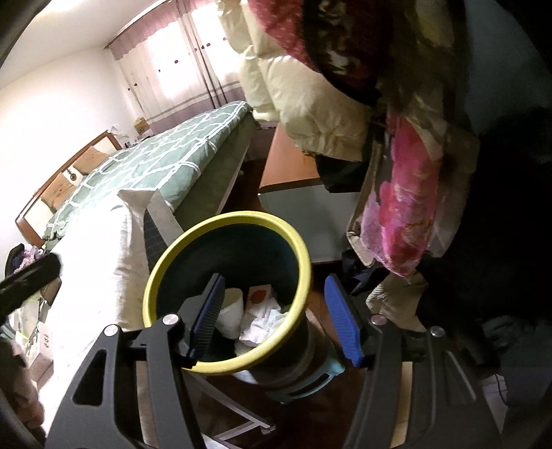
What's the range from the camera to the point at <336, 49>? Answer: Approx. 10.2 centimetres.
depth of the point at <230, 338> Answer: Approx. 36.5 centimetres.
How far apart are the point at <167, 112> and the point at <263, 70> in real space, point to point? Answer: Approx. 331.7 centimetres.
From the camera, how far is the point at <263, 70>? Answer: Approx. 18.8 centimetres.
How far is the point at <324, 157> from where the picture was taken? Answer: Approx. 34.5 centimetres.
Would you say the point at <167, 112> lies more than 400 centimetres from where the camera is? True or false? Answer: False.
